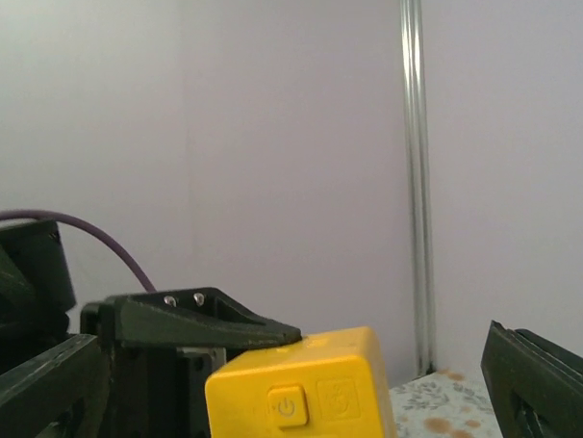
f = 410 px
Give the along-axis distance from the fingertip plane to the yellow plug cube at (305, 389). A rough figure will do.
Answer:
Still 1 in.
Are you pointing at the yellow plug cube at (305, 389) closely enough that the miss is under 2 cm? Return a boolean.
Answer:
false
